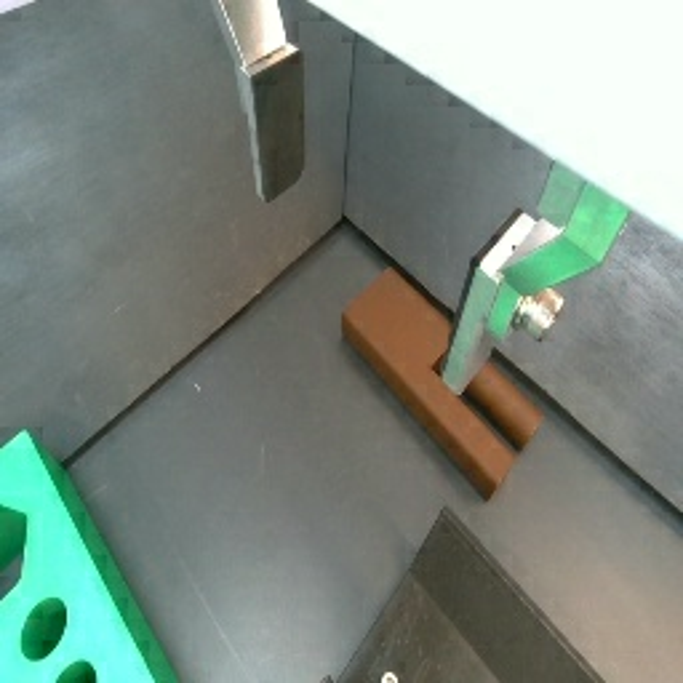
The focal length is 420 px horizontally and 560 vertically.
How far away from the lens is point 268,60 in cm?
15.3

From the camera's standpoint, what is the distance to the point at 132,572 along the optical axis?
26.9cm

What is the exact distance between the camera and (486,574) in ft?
0.775

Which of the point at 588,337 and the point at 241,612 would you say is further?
the point at 588,337

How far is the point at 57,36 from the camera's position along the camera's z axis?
0.284 m

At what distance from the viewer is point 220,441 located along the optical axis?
0.311 m

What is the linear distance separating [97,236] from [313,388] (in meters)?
0.180

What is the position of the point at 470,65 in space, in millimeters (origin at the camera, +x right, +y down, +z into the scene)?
(23, -35, 69)

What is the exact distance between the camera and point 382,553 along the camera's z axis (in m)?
0.274

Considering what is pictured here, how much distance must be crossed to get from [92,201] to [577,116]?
320 millimetres

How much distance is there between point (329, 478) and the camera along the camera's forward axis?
0.977 feet

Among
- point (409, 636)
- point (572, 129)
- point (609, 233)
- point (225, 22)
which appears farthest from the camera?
point (409, 636)

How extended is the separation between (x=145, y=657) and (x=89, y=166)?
245mm

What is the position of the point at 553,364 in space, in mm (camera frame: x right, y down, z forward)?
(166, 11, 313)

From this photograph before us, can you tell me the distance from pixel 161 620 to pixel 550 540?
254 millimetres

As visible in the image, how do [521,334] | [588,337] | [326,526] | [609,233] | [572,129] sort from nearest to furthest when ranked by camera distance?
[572,129]
[609,233]
[326,526]
[588,337]
[521,334]

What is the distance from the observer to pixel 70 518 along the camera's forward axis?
0.235 meters

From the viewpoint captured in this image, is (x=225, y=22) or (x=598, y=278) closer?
(x=225, y=22)

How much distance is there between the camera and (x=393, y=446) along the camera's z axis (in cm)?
30.8

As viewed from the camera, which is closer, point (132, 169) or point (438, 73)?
point (438, 73)

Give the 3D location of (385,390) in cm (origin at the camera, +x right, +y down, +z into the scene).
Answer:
(4.1, 2.8, 33.1)

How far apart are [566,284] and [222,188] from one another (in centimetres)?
27.6

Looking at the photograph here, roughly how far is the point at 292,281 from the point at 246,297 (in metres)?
0.045
